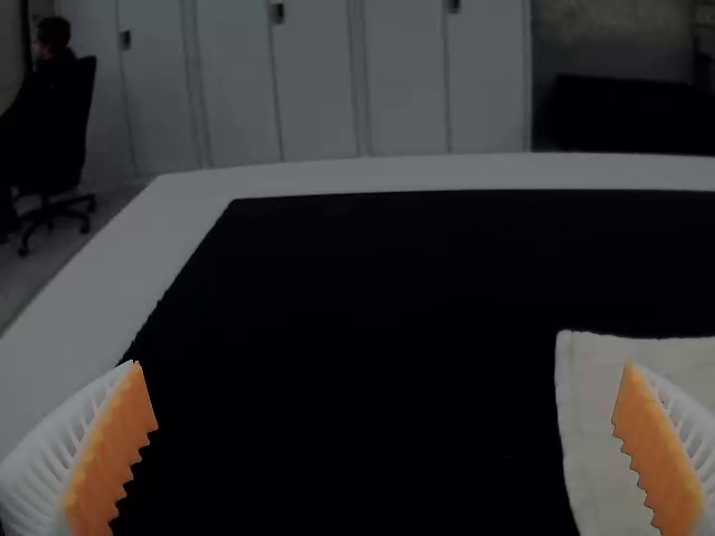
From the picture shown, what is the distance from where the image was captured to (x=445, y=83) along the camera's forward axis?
126.57 inches

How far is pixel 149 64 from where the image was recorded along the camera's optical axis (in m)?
3.139

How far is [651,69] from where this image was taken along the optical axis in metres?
3.445

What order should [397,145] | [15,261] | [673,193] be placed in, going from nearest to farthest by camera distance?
[673,193], [15,261], [397,145]

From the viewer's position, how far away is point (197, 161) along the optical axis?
3.422 m

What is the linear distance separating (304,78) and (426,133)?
74.6 cm

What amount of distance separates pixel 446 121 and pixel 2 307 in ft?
8.302

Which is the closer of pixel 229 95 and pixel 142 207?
pixel 142 207

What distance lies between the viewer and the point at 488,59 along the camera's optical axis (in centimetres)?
314.2

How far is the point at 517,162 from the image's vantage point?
3.420 feet

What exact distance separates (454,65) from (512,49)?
339 millimetres

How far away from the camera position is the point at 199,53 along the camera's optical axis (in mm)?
3121

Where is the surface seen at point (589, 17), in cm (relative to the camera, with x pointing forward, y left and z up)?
(330.5, -123.4, 162.0)

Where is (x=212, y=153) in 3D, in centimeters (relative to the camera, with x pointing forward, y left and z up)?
(340.2, 103.3, 73.1)

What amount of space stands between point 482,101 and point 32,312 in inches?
117.44

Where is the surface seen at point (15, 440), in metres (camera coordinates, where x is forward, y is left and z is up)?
(0.406, 0.316, -0.136)

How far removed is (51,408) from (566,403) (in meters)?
0.429

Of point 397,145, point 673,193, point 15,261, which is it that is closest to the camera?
point 673,193

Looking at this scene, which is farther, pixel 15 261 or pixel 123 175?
pixel 123 175

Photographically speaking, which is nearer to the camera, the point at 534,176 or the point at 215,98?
the point at 534,176

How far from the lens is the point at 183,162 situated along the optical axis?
134.82 inches

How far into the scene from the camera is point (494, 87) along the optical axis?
3.216 metres

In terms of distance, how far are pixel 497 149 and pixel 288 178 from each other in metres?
2.564
